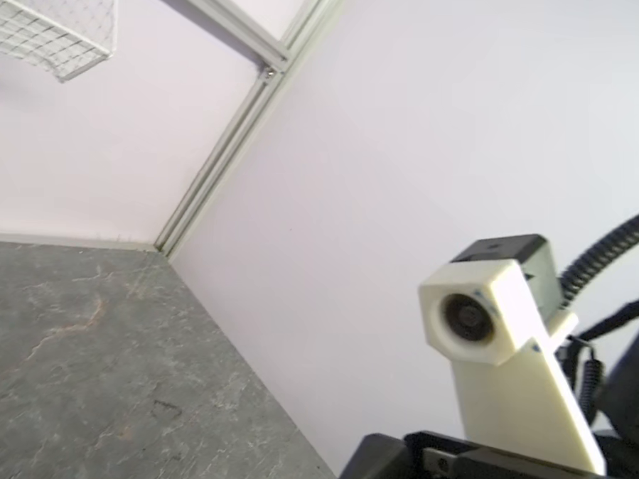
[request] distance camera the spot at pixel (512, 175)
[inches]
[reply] About 28.5 inches.
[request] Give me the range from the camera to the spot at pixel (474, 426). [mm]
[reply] About 206 millimeters.
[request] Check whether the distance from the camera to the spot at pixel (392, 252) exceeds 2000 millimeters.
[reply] No.
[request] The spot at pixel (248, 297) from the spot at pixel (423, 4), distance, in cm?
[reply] About 50.7 centimeters.
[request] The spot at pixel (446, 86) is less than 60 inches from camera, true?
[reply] Yes.
